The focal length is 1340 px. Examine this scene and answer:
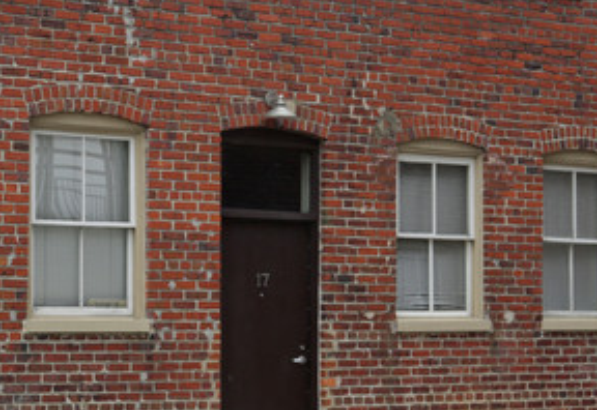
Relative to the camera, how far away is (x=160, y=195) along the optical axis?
426 inches

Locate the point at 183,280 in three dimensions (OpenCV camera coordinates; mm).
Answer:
(-934, 612, 10915)

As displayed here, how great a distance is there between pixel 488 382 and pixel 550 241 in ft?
4.99

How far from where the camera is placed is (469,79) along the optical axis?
1236 cm

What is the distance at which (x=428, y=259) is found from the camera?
483 inches

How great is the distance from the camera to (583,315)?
13191 millimetres

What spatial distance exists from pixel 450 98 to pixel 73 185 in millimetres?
3628

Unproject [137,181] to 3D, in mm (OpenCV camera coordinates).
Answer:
(-1299, -192, 10825)

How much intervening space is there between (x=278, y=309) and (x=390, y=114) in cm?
198

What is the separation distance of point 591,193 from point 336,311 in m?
3.23

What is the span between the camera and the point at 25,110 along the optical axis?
10.3 meters

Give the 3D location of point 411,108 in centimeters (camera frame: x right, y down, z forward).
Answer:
(100, -86, 1202)

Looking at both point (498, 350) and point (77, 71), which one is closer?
point (77, 71)

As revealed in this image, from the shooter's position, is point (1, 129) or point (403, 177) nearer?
point (1, 129)

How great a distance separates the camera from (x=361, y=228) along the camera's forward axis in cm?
1174

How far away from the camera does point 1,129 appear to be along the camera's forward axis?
1020 cm

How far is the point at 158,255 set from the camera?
10.8 meters

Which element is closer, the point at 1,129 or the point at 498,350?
the point at 1,129

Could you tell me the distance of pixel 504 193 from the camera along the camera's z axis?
494 inches

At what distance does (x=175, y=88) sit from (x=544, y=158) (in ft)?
12.8

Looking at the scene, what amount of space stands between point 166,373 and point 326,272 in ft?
5.50
